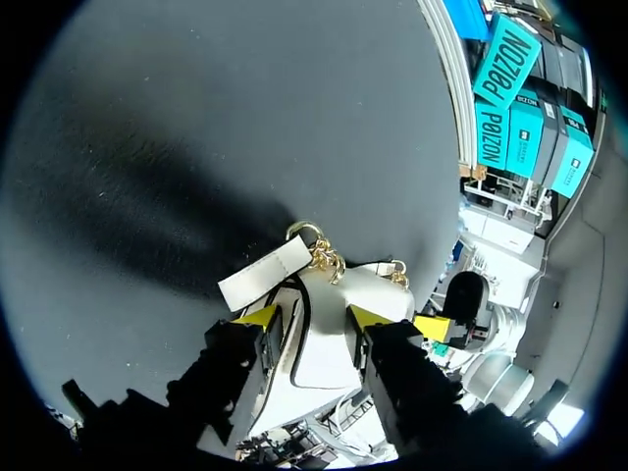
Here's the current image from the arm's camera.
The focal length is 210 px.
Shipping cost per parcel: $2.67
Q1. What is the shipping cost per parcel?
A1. $2.67

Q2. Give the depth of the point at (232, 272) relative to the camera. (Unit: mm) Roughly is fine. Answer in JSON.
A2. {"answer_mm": 117}

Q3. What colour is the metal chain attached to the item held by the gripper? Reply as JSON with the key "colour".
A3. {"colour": "gold"}

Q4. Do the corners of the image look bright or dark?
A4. Dark, almost black

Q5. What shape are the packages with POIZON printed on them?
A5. Rectangular boxes

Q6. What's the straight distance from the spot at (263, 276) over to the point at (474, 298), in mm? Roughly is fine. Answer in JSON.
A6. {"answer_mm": 297}

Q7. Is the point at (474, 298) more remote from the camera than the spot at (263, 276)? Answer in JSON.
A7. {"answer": true}

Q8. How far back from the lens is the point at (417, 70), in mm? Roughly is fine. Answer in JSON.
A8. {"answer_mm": 175}

